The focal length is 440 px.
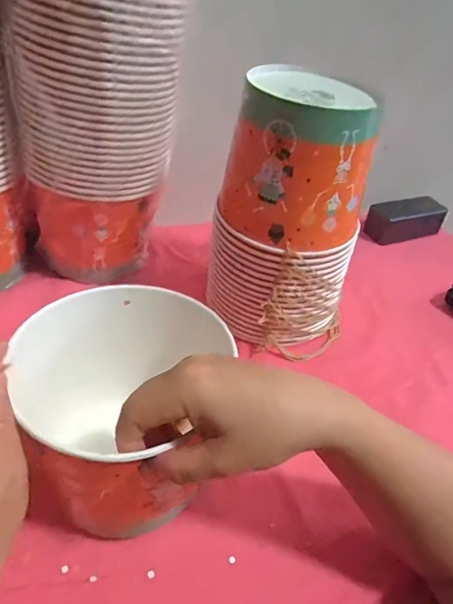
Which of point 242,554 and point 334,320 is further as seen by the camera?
point 334,320

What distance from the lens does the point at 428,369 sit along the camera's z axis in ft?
1.73

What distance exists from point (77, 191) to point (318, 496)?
0.38m

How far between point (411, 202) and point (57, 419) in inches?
25.62

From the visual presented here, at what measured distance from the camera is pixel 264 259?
450 mm

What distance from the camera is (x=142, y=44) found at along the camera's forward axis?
39.1cm

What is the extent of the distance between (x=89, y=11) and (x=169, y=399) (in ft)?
1.08

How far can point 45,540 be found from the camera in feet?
1.10

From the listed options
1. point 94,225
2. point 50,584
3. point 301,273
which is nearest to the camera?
point 50,584

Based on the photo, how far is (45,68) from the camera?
39.3 cm

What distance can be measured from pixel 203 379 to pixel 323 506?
212 mm

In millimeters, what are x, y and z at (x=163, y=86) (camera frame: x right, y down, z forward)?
(-63, -214, 436)

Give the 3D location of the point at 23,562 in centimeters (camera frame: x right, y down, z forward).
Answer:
(-14.8, 19.1, 32.1)

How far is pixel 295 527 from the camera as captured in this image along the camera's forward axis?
0.37 metres

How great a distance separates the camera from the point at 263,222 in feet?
1.40

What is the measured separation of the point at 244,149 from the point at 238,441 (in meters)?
0.28

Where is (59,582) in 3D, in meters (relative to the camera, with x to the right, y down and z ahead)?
(-0.122, 0.205, 0.321)

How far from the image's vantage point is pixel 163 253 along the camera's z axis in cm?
64.9

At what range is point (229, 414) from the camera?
0.765 feet

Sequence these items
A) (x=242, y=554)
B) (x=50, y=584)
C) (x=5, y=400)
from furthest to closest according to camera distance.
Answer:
(x=242, y=554) → (x=50, y=584) → (x=5, y=400)

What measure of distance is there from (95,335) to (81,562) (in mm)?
175

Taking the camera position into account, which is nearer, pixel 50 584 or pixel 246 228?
pixel 50 584
